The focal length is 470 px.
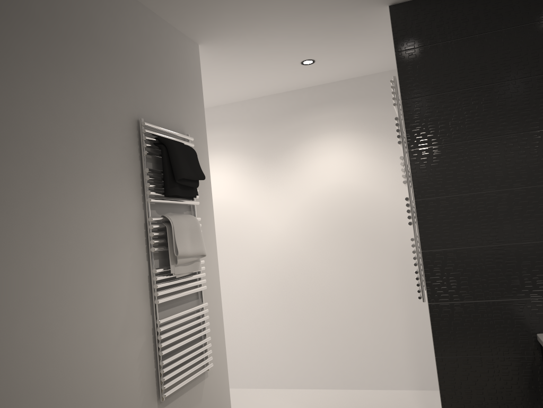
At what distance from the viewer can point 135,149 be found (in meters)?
2.18

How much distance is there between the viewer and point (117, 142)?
2.06 m

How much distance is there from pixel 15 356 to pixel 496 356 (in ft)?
7.17

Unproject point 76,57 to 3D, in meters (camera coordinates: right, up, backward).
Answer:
(-0.78, 0.52, -1.88)

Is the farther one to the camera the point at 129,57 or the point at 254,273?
the point at 254,273

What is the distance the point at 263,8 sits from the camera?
258 cm

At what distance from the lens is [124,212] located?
2045 mm

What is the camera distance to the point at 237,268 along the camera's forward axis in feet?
13.7

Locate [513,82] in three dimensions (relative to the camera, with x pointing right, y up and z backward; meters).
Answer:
(1.26, 0.55, -2.45)

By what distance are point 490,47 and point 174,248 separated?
194 cm

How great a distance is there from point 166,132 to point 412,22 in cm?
150

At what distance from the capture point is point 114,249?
6.40 feet

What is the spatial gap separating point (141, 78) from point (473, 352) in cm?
219

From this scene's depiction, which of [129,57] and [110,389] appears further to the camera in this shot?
[129,57]

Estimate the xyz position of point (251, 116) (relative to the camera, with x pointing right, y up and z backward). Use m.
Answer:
(-0.18, 0.65, -4.23)

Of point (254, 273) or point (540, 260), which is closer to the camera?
point (540, 260)

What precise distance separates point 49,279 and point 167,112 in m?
1.16

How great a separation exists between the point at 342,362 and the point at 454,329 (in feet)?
5.14

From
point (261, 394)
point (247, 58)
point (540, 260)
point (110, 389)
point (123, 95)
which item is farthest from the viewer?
point (261, 394)

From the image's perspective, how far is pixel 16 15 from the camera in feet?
5.32

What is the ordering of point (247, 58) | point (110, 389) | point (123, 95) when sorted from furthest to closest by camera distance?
point (247, 58) → point (123, 95) → point (110, 389)

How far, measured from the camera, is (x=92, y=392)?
68.1 inches

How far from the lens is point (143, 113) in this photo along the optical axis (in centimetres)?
228
